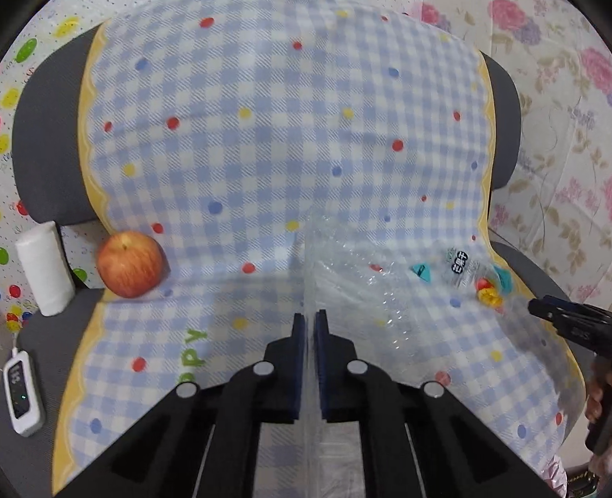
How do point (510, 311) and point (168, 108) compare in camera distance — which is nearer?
point (168, 108)

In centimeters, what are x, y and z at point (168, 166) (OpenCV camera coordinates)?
(-13.8, -8.5, 21.1)

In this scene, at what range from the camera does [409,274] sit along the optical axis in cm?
27.6

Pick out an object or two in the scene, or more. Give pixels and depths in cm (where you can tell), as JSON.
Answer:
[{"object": "apple", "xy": [130, 264], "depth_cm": 21.1}, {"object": "clear plastic bag", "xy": [373, 312]}, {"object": "grey seat", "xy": [14, 451]}, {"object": "checked blanket", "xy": [270, 152], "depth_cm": 22.6}, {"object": "white paper roll", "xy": [44, 268]}]

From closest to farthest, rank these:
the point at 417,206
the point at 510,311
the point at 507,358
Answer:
the point at 507,358, the point at 510,311, the point at 417,206

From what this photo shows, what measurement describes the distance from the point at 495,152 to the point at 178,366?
0.52m

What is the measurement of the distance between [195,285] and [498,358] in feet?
1.12

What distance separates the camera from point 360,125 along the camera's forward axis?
0.807 feet

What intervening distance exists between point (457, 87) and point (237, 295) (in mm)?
409

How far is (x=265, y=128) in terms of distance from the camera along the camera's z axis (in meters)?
0.21

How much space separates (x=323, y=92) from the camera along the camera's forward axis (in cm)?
21.8

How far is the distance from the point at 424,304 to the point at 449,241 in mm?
157

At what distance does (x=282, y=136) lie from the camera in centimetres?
22.1

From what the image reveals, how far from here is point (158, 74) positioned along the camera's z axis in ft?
0.54

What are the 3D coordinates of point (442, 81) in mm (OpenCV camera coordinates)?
(191, -240, 247)

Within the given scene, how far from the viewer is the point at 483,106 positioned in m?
0.27

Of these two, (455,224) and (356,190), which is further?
(455,224)

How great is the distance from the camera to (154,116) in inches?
7.13
